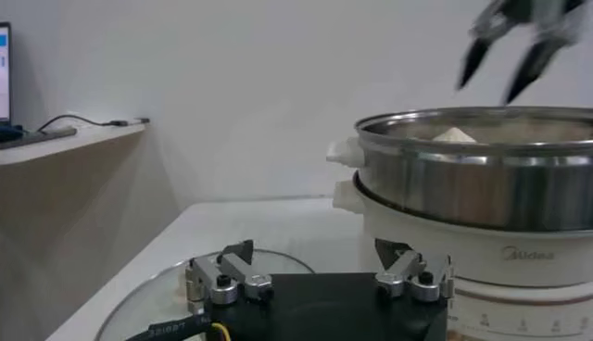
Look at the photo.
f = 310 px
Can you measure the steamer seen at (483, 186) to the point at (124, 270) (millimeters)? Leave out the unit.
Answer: 531
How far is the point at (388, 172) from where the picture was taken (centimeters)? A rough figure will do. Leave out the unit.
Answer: 31
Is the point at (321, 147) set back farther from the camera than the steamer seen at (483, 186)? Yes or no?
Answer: yes
